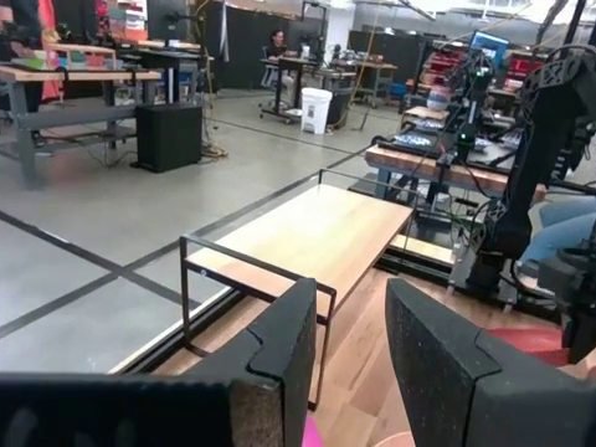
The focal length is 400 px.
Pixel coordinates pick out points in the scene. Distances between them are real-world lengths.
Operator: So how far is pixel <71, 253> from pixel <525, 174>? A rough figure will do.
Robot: 96 in
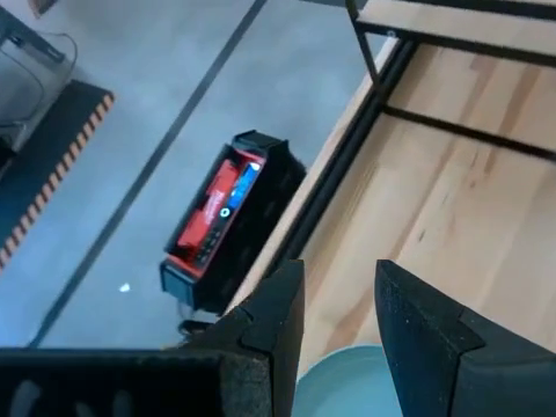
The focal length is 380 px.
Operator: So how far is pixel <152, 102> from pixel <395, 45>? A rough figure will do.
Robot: 73 in
